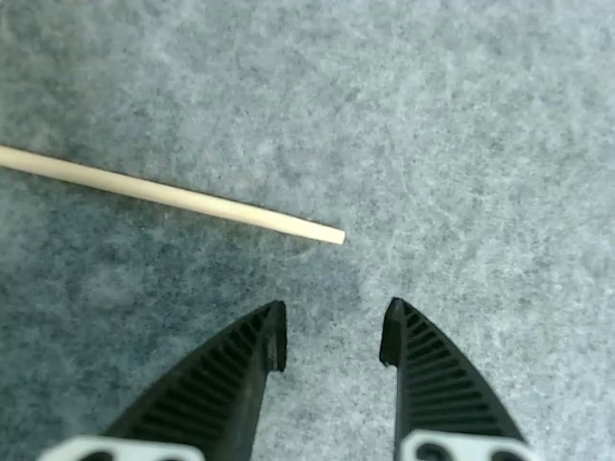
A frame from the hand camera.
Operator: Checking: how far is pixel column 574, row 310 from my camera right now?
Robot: ~151 millimeters
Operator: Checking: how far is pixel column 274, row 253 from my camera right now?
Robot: ~138 millimeters
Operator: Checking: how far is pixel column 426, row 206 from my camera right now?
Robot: ~148 millimeters
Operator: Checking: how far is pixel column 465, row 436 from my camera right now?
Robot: ~77 millimeters
